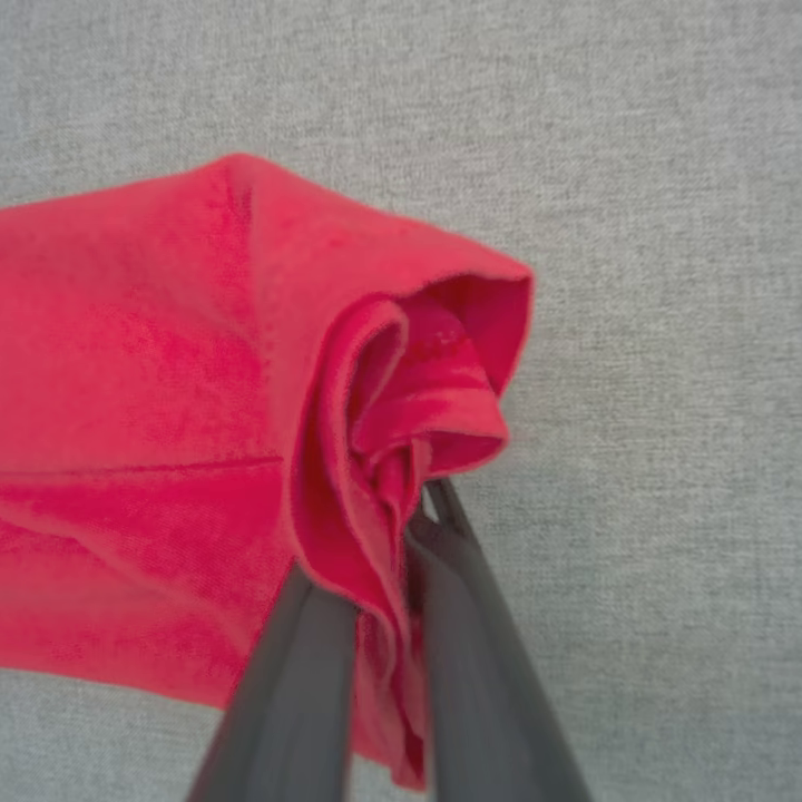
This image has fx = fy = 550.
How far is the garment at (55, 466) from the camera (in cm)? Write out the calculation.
Actual size: about 14.6 cm
Opposite edges: (15, 668), (112, 189)
Size in pixels = sqrt((112 - 15)^2 + (668 - 189)^2) = 489 px
Depth = focal length * actual size / size in pixels = 550 * 14.6 / 489 = 16.4 cm
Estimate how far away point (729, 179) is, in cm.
12.5
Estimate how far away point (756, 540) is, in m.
0.12
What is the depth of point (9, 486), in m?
0.16
